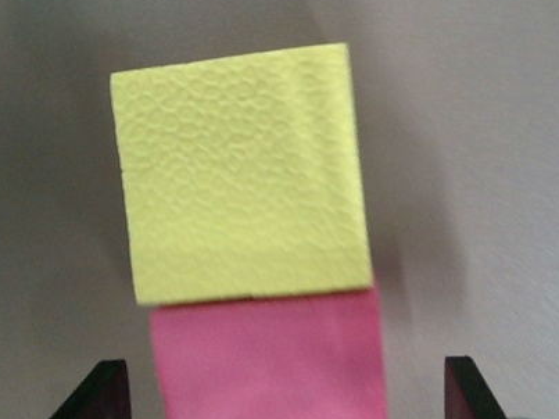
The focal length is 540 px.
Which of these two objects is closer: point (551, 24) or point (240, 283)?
point (240, 283)

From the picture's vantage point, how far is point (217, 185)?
0.136 metres

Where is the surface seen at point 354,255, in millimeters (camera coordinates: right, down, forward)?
(18, 11, 129)

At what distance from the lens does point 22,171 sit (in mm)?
214

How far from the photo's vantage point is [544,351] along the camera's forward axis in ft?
0.591

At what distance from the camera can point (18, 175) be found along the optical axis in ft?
0.705

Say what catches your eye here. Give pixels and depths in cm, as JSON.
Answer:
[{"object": "red block", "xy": [268, 397], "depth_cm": 14.2}, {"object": "yellow block", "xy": [240, 172], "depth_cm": 13.4}]

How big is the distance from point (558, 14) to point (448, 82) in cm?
4.2

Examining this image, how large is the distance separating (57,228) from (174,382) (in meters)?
0.096

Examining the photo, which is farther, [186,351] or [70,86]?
[70,86]

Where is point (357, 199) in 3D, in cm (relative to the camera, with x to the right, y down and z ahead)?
(1.9, -0.3, 12.7)

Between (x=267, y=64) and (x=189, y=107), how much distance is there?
0.023 metres

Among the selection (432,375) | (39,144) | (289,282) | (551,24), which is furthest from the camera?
(39,144)

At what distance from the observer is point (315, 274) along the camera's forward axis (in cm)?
13.1

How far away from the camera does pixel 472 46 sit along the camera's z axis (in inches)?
6.81

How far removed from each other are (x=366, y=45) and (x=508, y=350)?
0.117 m

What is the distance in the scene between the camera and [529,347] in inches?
7.14

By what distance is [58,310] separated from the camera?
0.218 metres
